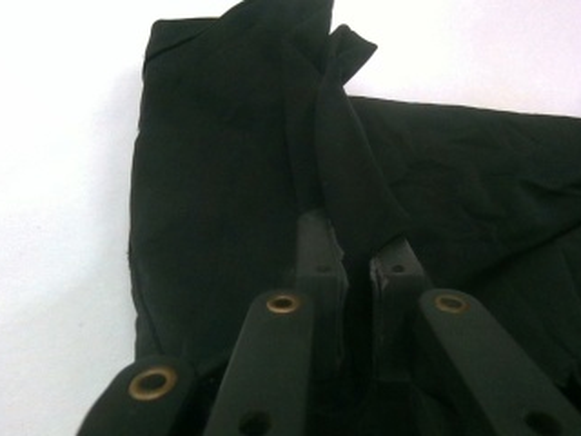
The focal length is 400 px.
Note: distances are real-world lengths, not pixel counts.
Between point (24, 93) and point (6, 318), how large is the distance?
101mm

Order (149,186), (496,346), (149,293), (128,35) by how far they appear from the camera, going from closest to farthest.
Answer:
(496,346) < (149,293) < (149,186) < (128,35)

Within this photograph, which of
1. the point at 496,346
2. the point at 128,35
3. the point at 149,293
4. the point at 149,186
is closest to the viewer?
the point at 496,346

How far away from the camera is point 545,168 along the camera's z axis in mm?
212

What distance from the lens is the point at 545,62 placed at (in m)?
0.258

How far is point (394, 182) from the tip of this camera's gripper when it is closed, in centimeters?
8.7

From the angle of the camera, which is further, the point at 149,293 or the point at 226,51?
the point at 226,51

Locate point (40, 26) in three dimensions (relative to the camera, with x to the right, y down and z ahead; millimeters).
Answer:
(-122, -94, 196)

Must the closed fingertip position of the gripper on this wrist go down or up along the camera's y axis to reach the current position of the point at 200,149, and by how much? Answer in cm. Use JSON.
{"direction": "up", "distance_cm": 3.7}

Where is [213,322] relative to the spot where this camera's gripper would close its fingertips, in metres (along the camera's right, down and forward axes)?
(-0.039, 0.027, 0.017)

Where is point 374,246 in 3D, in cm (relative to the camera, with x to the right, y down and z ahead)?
(2.0, 0.7, 9.4)

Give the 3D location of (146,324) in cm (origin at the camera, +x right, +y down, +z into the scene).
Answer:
(-4.7, 3.5, 12.9)

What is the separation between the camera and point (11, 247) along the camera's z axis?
0.486 feet

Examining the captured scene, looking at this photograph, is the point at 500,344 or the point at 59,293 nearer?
the point at 500,344

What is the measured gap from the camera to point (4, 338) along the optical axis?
0.135 m

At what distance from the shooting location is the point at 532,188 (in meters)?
0.205

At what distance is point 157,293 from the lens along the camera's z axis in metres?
0.134

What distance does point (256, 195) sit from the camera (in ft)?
0.543

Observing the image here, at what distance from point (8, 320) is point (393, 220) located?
0.437ft

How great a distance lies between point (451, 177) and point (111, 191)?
0.160m

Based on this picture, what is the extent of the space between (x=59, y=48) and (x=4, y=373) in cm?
14.7

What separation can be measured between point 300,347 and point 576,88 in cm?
28.8

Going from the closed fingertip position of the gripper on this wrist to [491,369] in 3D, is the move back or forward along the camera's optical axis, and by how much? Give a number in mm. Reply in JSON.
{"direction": "back", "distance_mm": 58}

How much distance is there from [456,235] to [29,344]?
0.177 metres

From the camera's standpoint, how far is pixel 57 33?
196 mm

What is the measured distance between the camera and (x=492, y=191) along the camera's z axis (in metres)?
0.199

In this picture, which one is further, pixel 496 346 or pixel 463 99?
pixel 463 99
